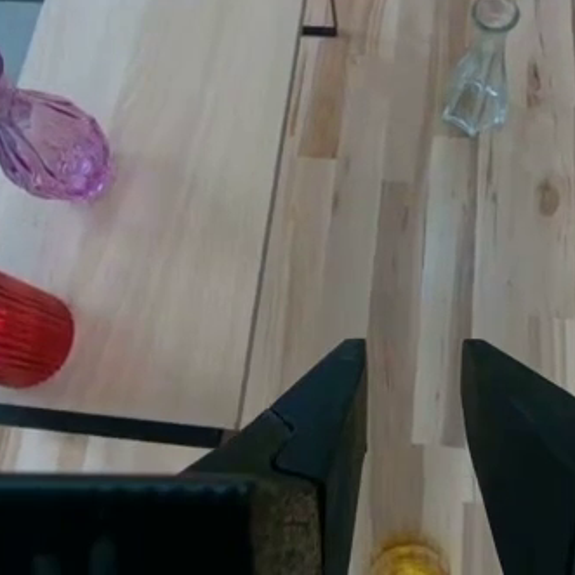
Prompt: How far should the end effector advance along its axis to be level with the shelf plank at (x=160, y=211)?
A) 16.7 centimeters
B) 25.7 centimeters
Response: B

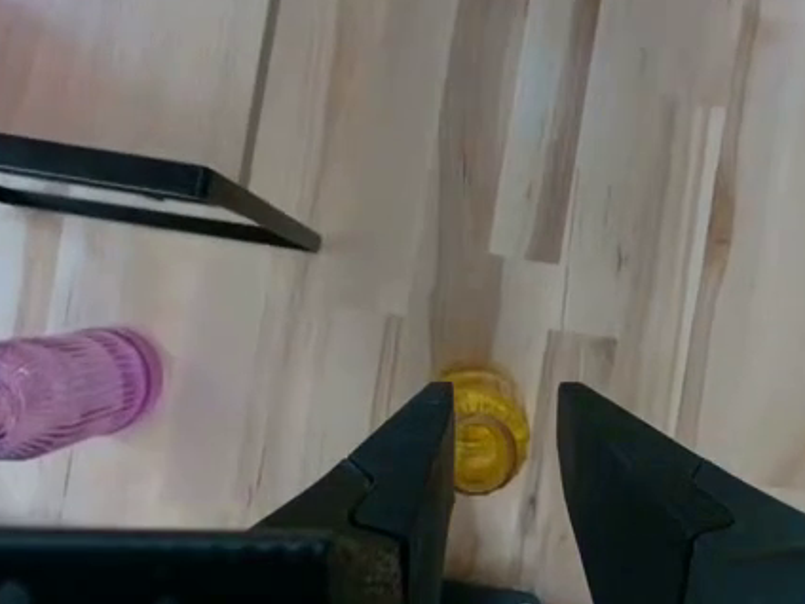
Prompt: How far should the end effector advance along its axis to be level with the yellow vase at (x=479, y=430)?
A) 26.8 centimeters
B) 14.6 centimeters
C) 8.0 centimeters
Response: B

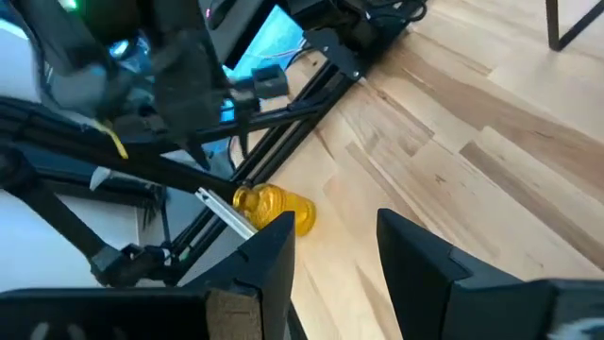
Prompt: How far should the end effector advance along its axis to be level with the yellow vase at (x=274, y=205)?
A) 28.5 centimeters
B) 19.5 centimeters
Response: A

